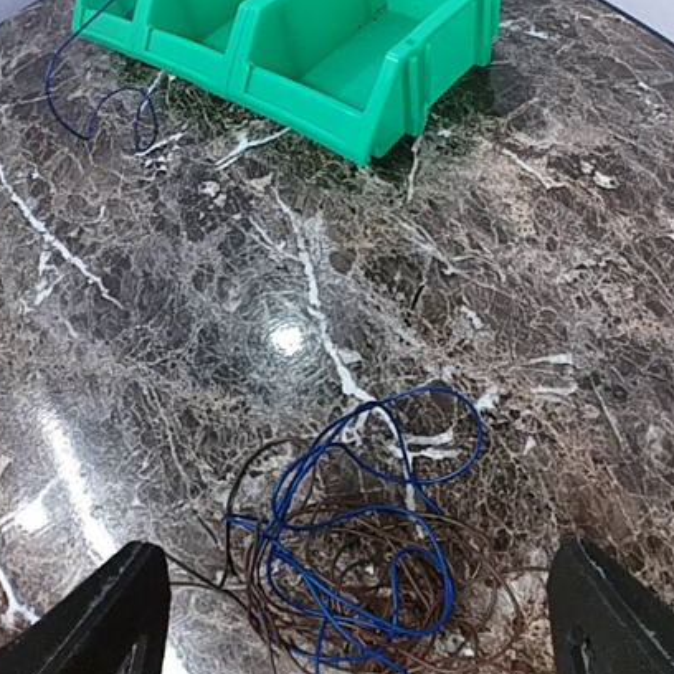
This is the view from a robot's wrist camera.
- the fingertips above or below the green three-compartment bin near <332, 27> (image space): Below.
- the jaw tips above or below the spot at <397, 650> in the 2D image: Above.
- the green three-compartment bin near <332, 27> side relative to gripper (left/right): Left.
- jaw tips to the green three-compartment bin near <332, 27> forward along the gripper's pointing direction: 0.384 m.
